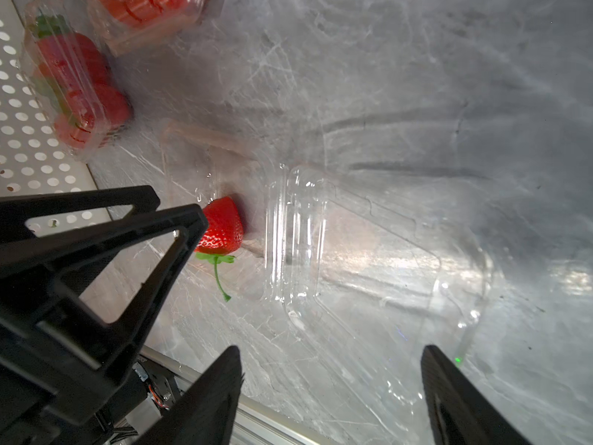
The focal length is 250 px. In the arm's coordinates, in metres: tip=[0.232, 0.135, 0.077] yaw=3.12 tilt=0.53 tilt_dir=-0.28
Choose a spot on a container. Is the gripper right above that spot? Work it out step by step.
Container: pixel (377, 275)
Going straight down, the gripper lands at: (388, 274)
Gap right in the picture ≈ -0.007 m
Gap up in the picture ≈ -0.003 m
Picture right, in the arm's axes = (cos(yaw), sin(yaw)) = (cos(3.12), sin(3.12)) = (-1.000, 0.022)
Picture up, in the arm's axes = (-sin(yaw), cos(yaw)) = (-0.022, -1.000)
Move = gap right × picture right + gap up × picture up = -0.007 × (-1.000, 0.022) + (-0.003) × (-0.022, -1.000) = (0.007, 0.003) m
Goal = tip + move = (0.232, 0.135) + (0.007, 0.003) = (0.239, 0.138) m
Distance to move = √(0.007² + 0.003²) = 0.008 m
Lined up (within 0.02 m)? 0.008 < 0.02, so yes
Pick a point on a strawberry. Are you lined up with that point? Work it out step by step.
Strawberry: pixel (221, 240)
Going straight down, the gripper lands at: (388, 274)
Gap right in the picture ≈ -0.118 m
Gap up in the picture ≈ 0.004 m
Picture right, in the arm's axes = (cos(yaw), sin(yaw)) = (cos(3.12), sin(3.12)) = (-1.000, 0.022)
Picture up, in the arm's axes = (-sin(yaw), cos(yaw)) = (-0.022, -1.000)
Move = gap right × picture right + gap up × picture up = -0.118 × (-1.000, 0.022) + 0.004 × (-0.022, -1.000) = (0.118, -0.007) m
Goal = tip + move = (0.232, 0.135) + (0.118, -0.007) = (0.350, 0.128) m
Distance to move = √(0.118² + (-0.007)²) = 0.118 m
Lined up (within 0.02 m)? 0.118 ≥ 0.02, so no
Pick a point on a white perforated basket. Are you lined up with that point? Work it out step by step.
White perforated basket: pixel (51, 173)
Going straight down, the gripper lands at: (388, 274)
Gap right in the picture ≈ -0.401 m
Gap up in the picture ≈ 0.025 m
Picture right, in the arm's axes = (cos(yaw), sin(yaw)) = (cos(3.12), sin(3.12)) = (-1.000, 0.022)
Picture up, in the arm's axes = (-sin(yaw), cos(yaw)) = (-0.022, -1.000)
Move = gap right × picture right + gap up × picture up = -0.401 × (-1.000, 0.022) + 0.025 × (-0.022, -1.000) = (0.400, -0.034) m
Goal = tip + move = (0.232, 0.135) + (0.400, -0.034) = (0.632, 0.101) m
Distance to move = √(0.400² + (-0.034)²) = 0.401 m
Lined up (within 0.02 m)? 0.401 ≥ 0.02, so no
